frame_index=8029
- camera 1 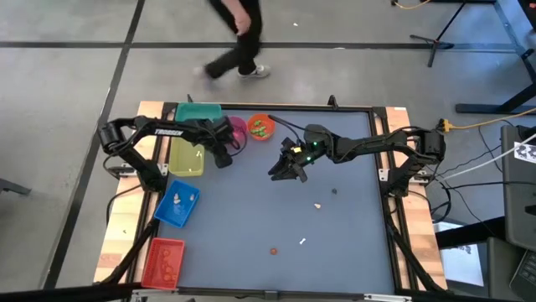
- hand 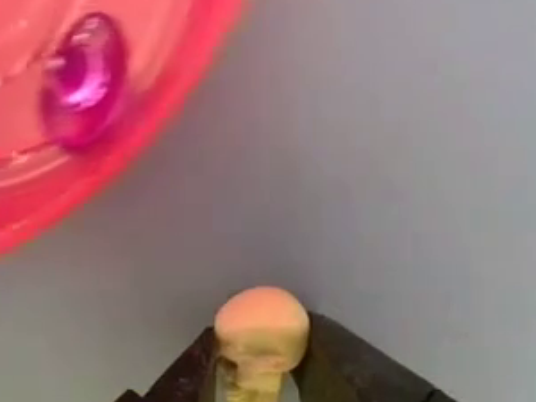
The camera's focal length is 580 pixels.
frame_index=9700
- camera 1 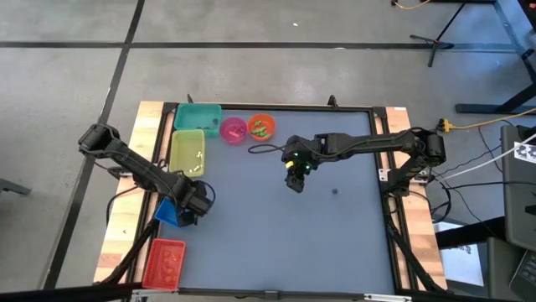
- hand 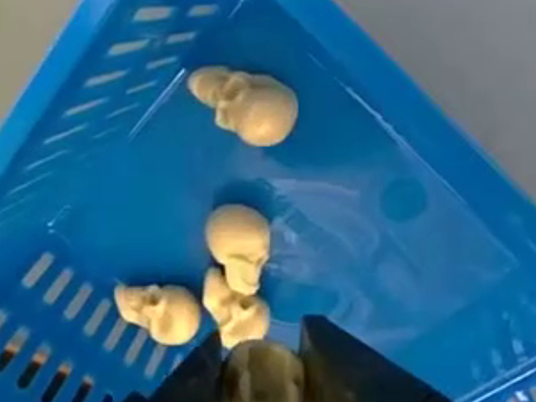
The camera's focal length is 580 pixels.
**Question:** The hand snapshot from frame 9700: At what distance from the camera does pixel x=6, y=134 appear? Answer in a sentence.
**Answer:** From the lens, pixel x=6, y=134 is about 88 millimeters away.

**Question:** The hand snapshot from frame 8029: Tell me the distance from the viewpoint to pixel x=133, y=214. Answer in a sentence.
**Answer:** The camera is separated from pixel x=133, y=214 by 103 millimeters.

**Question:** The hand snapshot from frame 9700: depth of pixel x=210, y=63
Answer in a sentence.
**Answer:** The distance between the lens and pixel x=210, y=63 is 138 millimeters.

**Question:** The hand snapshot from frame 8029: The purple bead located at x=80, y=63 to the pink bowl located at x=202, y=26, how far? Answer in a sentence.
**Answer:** The segment joining the purple bead located at x=80, y=63 and the pink bowl located at x=202, y=26 has a length of 22 millimeters.

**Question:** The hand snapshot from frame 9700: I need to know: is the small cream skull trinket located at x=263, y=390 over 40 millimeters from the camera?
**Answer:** yes

